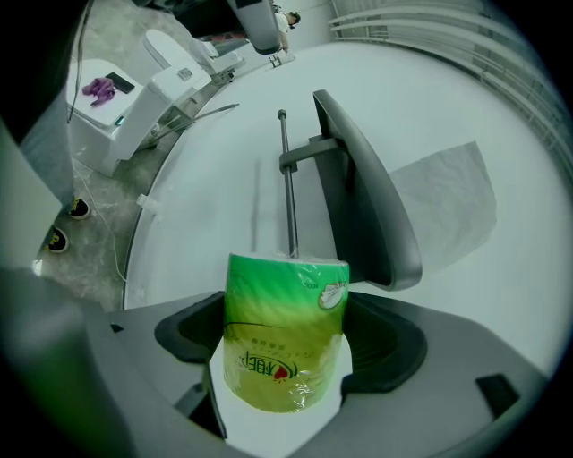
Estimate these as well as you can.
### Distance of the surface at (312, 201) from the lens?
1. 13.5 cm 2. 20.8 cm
2

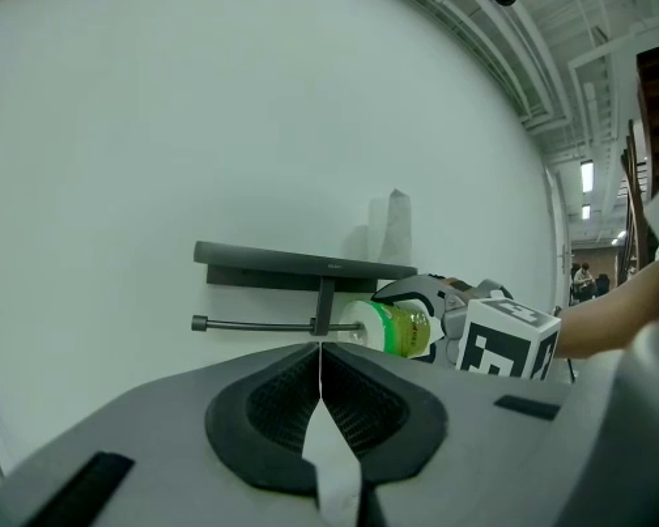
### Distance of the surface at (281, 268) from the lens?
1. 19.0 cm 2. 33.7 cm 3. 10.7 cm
1

